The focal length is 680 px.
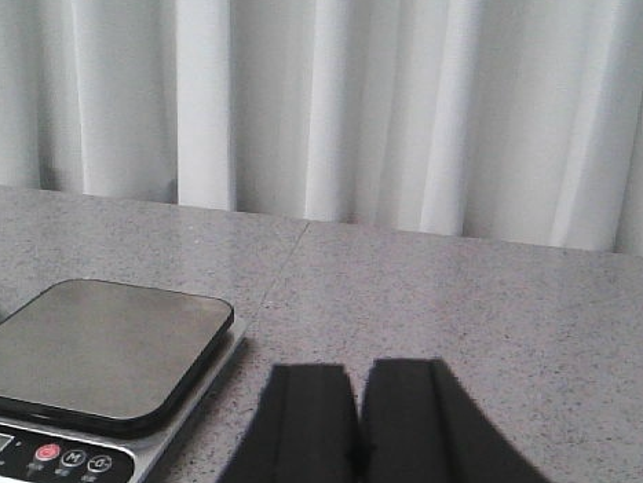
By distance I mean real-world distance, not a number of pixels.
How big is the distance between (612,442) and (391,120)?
408 mm

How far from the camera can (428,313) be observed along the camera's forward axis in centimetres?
56.3

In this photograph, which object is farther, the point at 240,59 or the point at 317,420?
the point at 240,59

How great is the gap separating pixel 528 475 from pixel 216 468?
0.331m

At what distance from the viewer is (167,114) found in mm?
785

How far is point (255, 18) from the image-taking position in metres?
0.699

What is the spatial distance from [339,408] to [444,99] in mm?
622

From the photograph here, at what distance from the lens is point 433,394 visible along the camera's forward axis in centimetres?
10.1

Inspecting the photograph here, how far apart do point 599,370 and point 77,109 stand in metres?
0.612

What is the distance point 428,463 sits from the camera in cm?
8.5

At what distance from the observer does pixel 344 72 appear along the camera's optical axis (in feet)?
2.253

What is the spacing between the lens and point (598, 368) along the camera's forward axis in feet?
1.634

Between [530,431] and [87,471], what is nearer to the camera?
[87,471]

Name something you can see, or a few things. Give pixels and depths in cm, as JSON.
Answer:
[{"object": "scale", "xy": [79, 376], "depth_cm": 39.7}]

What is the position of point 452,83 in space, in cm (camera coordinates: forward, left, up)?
(67.4, -13.1, 15.9)

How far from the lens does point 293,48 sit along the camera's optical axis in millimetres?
713

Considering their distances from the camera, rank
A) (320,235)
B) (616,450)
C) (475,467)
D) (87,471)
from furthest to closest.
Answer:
(320,235), (616,450), (87,471), (475,467)

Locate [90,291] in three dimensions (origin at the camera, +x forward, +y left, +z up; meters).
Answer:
(0.489, 0.164, -0.035)
